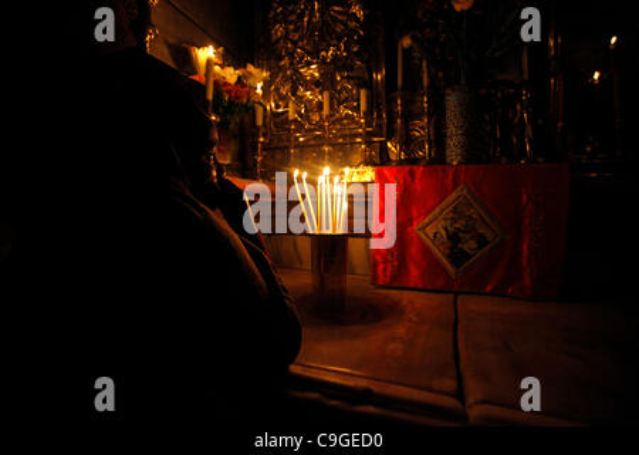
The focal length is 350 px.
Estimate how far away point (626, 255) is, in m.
1.131
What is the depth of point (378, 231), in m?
1.219
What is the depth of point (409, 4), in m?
1.549
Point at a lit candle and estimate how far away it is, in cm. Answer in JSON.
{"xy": [345, 201], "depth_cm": 96.4}
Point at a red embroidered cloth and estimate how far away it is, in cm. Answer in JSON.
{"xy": [477, 229], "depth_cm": 109.7}
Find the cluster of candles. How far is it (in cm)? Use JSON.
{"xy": [325, 202], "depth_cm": 99.3}
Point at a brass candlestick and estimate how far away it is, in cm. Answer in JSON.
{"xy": [330, 272], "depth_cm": 88.2}
